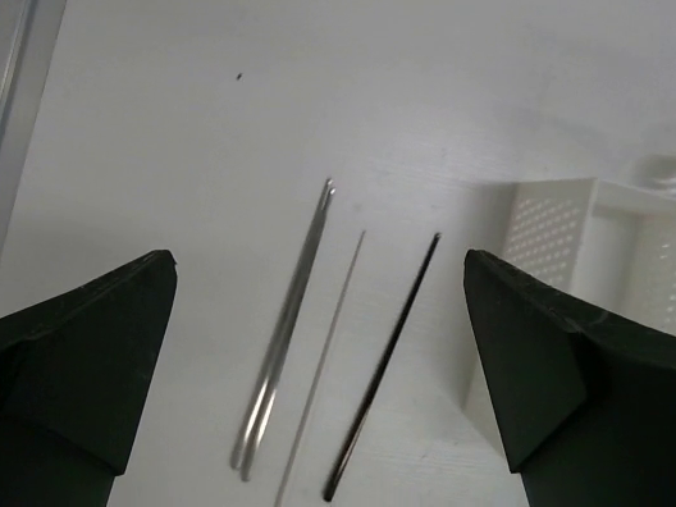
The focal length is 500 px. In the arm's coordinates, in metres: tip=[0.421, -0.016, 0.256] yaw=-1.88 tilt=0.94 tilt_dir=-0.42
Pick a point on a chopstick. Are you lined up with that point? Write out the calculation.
Chopstick: at (250, 435)
Going straight down, the gripper lands at: (283, 241)
Gap right in the image ~ -0.027 m
Gap up in the image ~ -0.150 m
Image right, in the arm's axes = (cos(yaw), sin(yaw)) = (cos(-1.88), sin(-1.88)) = (-0.304, -0.953)
Image up, in the arm's axes = (-sin(yaw), cos(yaw)) = (0.953, -0.304)
Move = gap right * image right + gap up * image up = -0.027 * (-0.304, -0.953) + (-0.150) * (0.953, -0.304) = (-0.135, 0.071) m
Target = tip + move = (0.421, -0.016) + (-0.135, 0.071) = (0.286, 0.055) m
Length of the move = sqrt((-0.135)**2 + 0.071**2) = 0.153 m
Lined up (within 0.02 m)? 0.153 >= 0.02, so no
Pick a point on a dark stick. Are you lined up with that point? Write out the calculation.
Dark stick: at (329, 488)
Going straight down, the gripper lands at: (283, 241)
Gap right in the image ~ 0.035 m
Gap up in the image ~ -0.196 m
Image right, in the arm's axes = (cos(yaw), sin(yaw)) = (cos(-1.88), sin(-1.88)) = (-0.304, -0.953)
Image up, in the arm's axes = (-sin(yaw), cos(yaw)) = (0.953, -0.304)
Move = gap right * image right + gap up * image up = 0.035 * (-0.304, -0.953) + (-0.196) * (0.953, -0.304) = (-0.197, 0.026) m
Target = tip + move = (0.421, -0.016) + (-0.197, 0.026) = (0.224, 0.010) m
Length of the move = sqrt((-0.197)**2 + 0.026**2) = 0.199 m
Lined up (within 0.02 m)? 0.199 >= 0.02, so no
